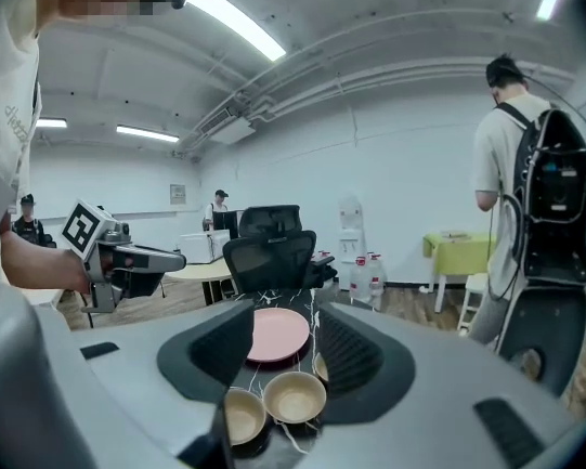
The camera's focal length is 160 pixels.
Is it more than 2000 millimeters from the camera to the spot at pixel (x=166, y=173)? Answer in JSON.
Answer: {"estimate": true}
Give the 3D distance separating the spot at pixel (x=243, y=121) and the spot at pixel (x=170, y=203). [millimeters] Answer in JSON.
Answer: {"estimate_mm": 3048}
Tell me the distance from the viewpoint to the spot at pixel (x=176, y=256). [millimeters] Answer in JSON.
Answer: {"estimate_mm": 219}
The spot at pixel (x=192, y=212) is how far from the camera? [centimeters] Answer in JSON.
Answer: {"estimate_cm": 433.7}
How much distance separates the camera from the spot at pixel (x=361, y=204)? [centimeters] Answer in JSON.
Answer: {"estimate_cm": 216.9}
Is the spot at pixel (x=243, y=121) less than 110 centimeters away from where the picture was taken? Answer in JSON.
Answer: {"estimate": false}
